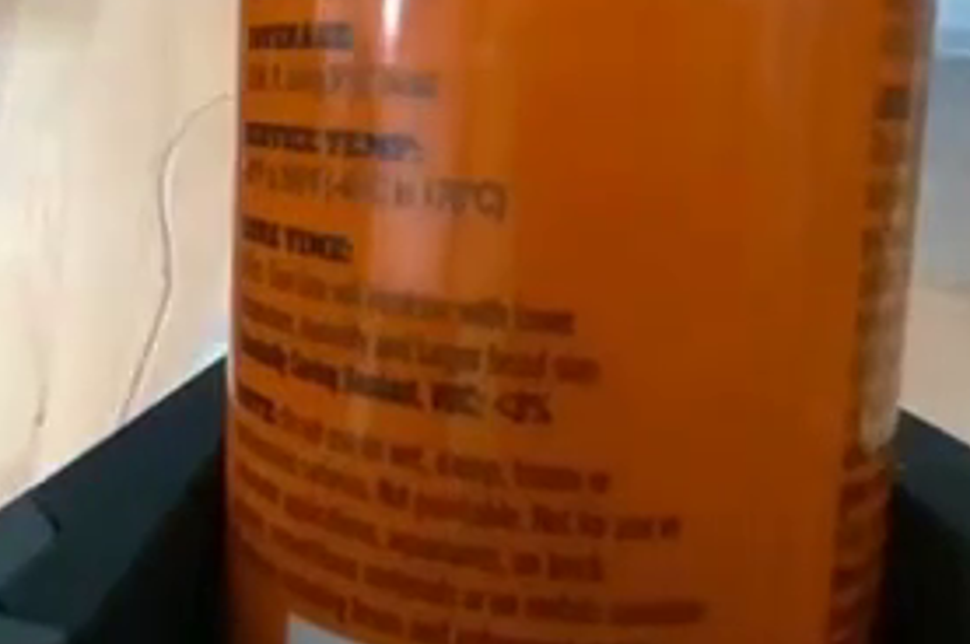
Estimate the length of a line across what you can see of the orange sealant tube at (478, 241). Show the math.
True size ≈ 4.2 cm
Edges: (241, 235), (906, 253)
Apparent size = √((906 - 241)² + (253 - 235)²) = 665 px
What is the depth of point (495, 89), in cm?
6.3
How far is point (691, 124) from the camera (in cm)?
6.2
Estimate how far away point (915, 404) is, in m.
0.335
